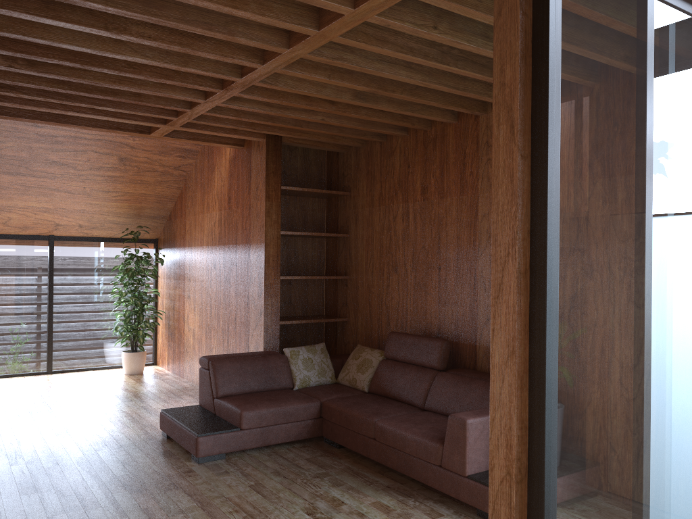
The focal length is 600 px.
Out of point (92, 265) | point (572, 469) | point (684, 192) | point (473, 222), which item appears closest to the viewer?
point (684, 192)

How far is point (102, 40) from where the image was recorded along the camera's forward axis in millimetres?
2935

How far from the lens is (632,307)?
1.52 m

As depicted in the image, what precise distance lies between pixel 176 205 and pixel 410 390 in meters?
3.94

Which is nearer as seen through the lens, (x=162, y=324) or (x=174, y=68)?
(x=174, y=68)

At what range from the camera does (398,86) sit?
11.9ft

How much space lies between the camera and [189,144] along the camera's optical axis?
6.09 m

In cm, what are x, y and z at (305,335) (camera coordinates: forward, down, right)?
(563, 68, -47)

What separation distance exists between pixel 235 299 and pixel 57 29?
298cm

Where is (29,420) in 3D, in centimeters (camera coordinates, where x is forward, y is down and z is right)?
(475, 125, -259)

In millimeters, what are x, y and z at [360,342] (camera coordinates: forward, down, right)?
(5250, 701, 41)

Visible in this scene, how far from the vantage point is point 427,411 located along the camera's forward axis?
390 cm

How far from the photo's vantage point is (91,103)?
13.0 ft

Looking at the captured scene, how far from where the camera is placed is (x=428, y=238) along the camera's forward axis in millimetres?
4525

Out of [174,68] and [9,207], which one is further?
[9,207]

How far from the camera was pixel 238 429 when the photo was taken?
3.91 m

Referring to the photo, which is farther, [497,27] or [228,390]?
[228,390]

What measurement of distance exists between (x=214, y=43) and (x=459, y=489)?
8.48ft

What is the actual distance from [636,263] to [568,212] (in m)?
0.25

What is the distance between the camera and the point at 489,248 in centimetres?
402

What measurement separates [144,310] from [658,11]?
6.33 m

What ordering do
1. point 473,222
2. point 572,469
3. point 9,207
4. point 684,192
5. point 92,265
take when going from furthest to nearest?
point 92,265 > point 9,207 > point 473,222 > point 572,469 > point 684,192

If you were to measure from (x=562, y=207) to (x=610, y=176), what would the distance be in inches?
6.4
